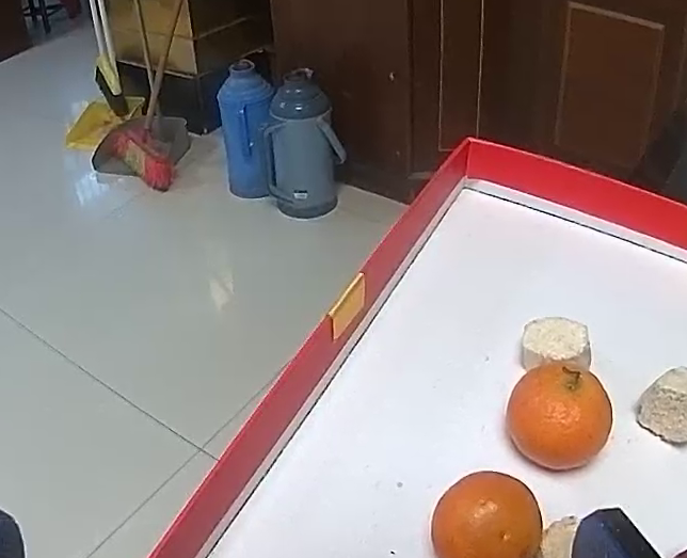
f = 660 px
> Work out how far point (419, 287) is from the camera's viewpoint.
Estimated at 27.7 cm.
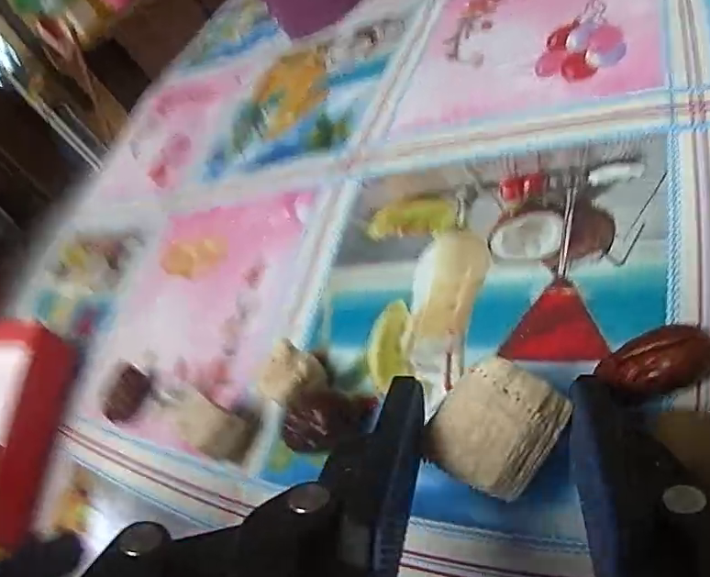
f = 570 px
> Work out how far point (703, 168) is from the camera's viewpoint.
Estimated at 14.5 cm.
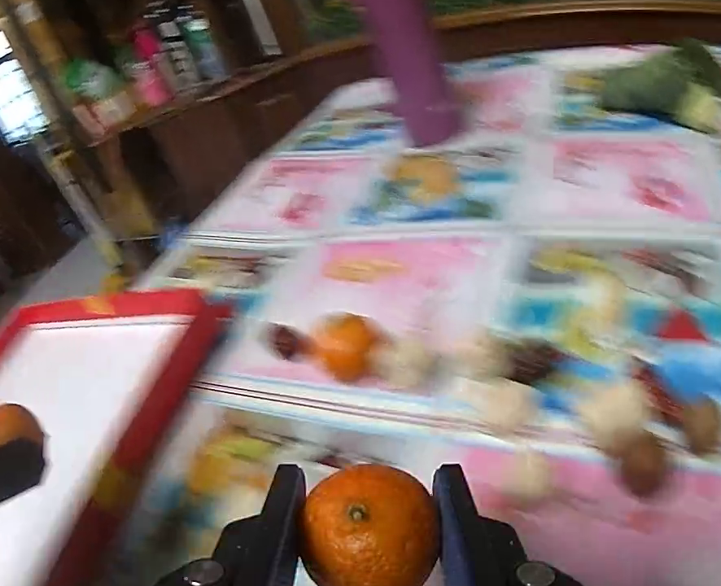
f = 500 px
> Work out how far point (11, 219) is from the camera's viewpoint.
Estimated at 312.8 cm.
